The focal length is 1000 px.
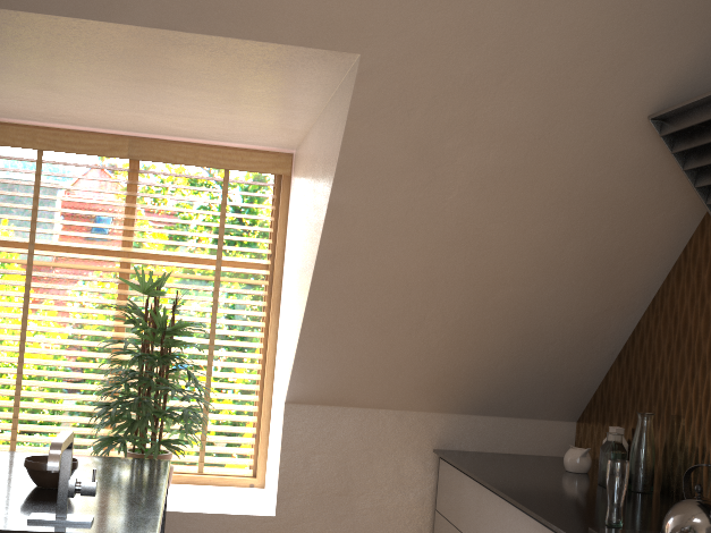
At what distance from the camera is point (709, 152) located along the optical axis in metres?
2.87

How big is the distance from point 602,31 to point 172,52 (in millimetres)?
1241

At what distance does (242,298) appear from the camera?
15.6 feet

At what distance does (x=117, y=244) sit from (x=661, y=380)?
8.24 feet

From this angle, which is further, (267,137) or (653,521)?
(267,137)

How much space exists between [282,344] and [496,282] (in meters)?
1.19

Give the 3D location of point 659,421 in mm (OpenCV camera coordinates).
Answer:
(1076, 548, 3537)

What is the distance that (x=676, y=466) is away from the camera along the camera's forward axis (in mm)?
3384

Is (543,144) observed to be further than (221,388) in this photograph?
No

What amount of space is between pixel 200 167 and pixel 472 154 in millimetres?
1964

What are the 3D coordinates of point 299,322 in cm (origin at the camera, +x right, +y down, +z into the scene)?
(-21, 21, 378)

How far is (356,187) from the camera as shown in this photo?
320cm

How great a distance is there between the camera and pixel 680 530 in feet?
8.14

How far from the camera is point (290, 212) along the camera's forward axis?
4593 millimetres

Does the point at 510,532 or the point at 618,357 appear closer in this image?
the point at 510,532

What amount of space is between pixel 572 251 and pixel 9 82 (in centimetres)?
209

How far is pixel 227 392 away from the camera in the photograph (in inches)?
186

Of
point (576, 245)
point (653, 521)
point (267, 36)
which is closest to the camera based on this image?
point (267, 36)

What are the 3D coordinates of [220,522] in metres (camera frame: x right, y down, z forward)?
(-0.54, 1.03, 4.04)

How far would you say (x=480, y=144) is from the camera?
10.1ft

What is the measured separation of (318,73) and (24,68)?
3.39 ft

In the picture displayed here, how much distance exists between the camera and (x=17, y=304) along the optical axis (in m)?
4.50

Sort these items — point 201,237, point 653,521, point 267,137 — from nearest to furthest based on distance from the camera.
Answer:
point 653,521, point 267,137, point 201,237
